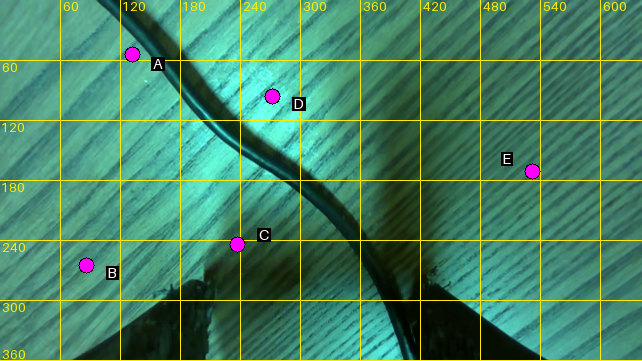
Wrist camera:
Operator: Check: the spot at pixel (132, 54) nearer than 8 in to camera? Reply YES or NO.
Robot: YES
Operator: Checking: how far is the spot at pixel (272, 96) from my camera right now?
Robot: 3.5 in
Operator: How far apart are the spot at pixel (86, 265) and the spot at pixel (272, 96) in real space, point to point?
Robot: 3.2 in
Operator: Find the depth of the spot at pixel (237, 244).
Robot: 3.9 in
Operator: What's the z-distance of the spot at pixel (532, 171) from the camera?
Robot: 3.5 in
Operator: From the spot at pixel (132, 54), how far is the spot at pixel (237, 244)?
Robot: 2.4 in
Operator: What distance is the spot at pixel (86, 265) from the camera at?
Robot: 4.1 in
